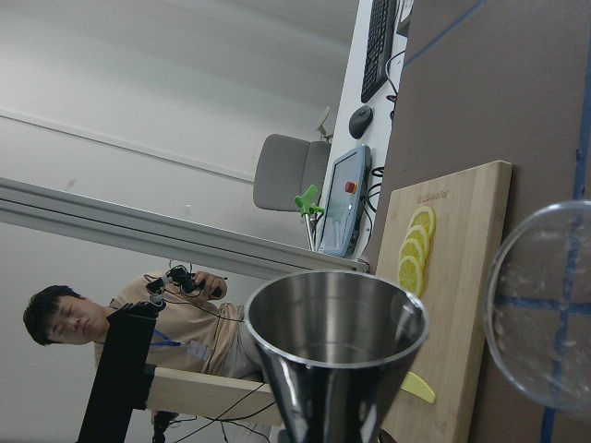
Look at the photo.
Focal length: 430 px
How far off is the point at x=30, y=79 from whoever took this picture? Somewhere near 2.42 m.
Based on this photo, what's the distance between the point at x=102, y=109 and the point at x=91, y=29? About 0.49 m.
The point at x=453, y=315 or the point at x=138, y=343: which one is farther away from the camera? That's the point at x=138, y=343.
How far is the point at x=488, y=174 from the point at x=30, y=79? Somewhere around 2.71 m.
How far into the scene is the point at x=152, y=170, counting from the camera? Its depth is about 2.54 m.
Can you tell how far the point at x=102, y=109 is from the camera? Around 2.50 m.
If I'm looking through this camera, how far away is the point at x=91, y=29? I'd estimate 2.54 m.
